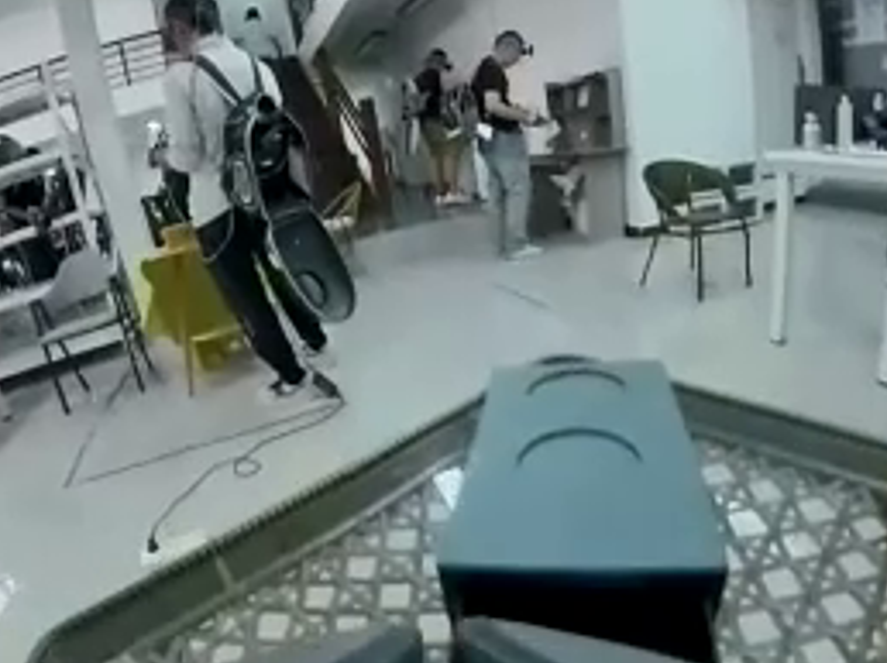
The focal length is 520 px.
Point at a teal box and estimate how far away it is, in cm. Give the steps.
Position in the image: (582, 472)
Edges: (461, 474), (721, 521)
Size in the image = sqrt((721 - 461)^2 + (521 - 474)^2) = 264 px
Physical size ≈ 15.5 cm
Depth = focal length * physical size / size in the image = 520 * 15.5 / 264 = 30.5 cm
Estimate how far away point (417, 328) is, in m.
2.817
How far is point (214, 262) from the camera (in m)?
1.918
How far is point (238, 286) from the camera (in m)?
1.973
